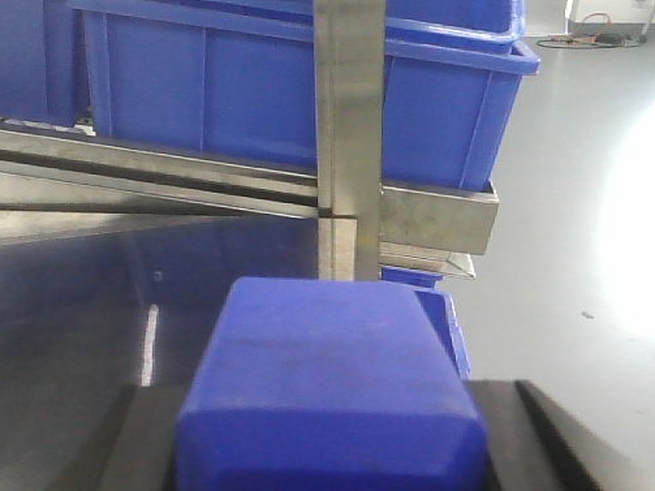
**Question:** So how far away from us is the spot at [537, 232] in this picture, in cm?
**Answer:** roughly 214.4 cm

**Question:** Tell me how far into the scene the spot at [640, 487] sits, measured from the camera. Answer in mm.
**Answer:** roughly 77 mm

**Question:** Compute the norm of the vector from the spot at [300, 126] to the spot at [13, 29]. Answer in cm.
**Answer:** roughly 33.2 cm

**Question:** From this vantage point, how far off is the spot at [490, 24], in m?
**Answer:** roughly 0.754 m

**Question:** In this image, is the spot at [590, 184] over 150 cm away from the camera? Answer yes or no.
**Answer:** yes

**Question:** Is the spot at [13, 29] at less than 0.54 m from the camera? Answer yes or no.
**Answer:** no

